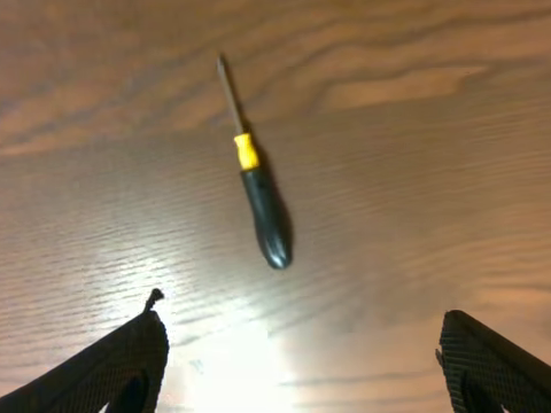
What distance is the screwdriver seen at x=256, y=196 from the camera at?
Approximately 10.1 in

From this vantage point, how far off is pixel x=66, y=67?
Approximately 9.8 in

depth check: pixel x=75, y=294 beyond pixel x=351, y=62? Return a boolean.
True

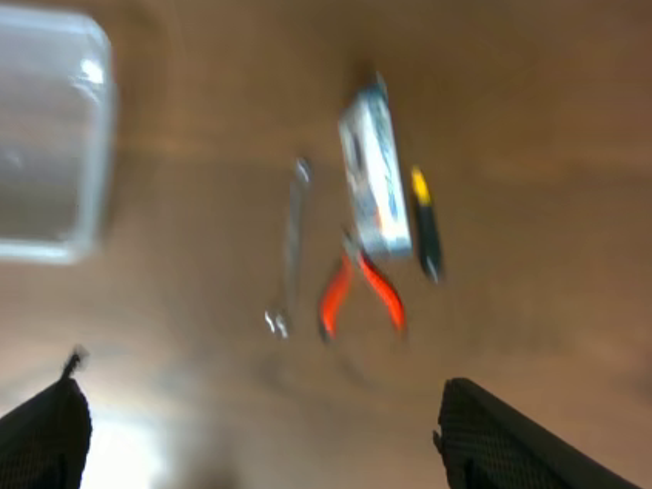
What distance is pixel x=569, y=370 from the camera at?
Approximately 20.9 in

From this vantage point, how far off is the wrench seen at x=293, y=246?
Approximately 18.9 in

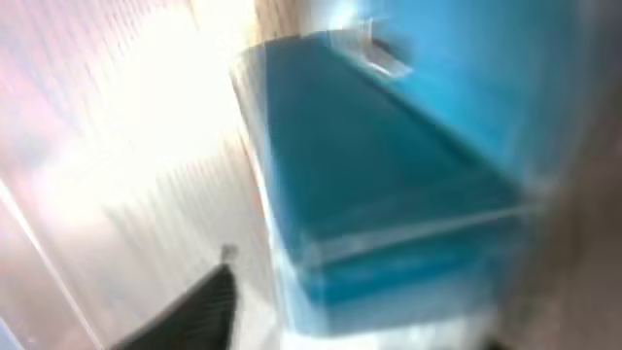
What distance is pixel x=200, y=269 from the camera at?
Approximately 7.1 in

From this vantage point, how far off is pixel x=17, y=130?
Approximately 7.0 in

